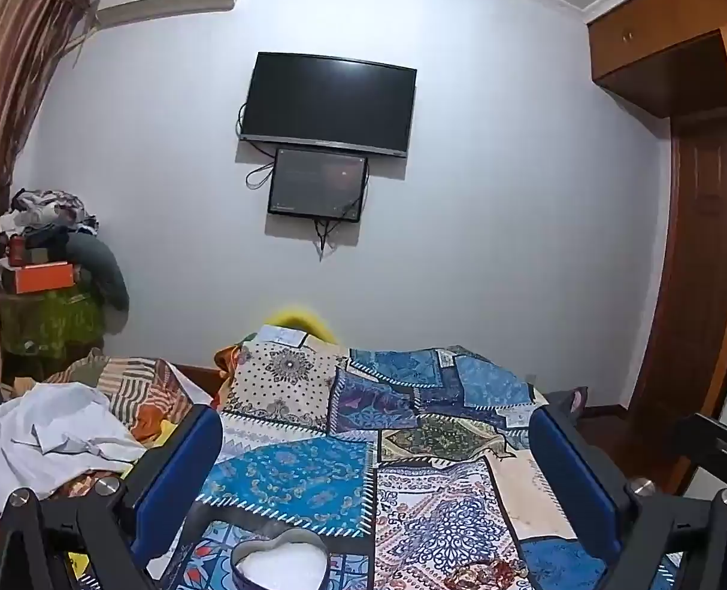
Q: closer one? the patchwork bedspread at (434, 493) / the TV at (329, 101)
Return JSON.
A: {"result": "patchwork bedspread"}
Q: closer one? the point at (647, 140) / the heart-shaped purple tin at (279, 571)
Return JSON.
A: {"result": "heart-shaped purple tin at (279, 571)"}
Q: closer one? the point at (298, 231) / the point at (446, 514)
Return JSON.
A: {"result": "point at (446, 514)"}
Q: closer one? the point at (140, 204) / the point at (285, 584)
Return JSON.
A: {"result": "point at (285, 584)"}
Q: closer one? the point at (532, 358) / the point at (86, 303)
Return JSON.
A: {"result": "point at (86, 303)"}
